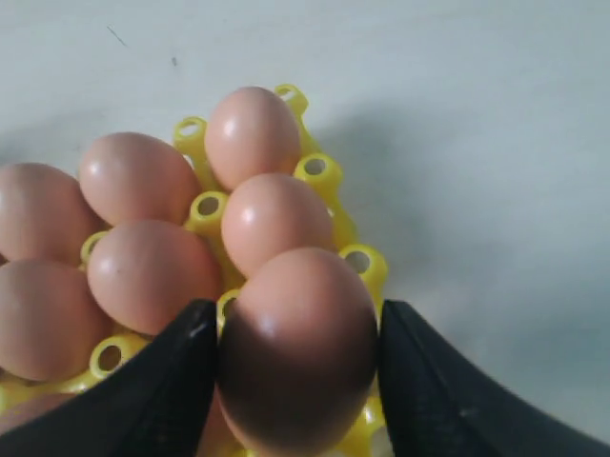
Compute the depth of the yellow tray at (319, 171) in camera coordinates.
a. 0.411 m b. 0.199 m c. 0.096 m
b. 0.199 m
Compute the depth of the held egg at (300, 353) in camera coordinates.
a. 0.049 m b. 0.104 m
b. 0.104 m
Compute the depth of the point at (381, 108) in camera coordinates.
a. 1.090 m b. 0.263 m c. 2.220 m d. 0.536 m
b. 0.263 m
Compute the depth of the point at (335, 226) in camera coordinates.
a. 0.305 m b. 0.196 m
b. 0.196 m
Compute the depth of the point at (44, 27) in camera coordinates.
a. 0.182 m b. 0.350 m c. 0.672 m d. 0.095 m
b. 0.350 m
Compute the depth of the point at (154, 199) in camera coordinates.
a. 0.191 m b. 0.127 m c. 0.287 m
a. 0.191 m
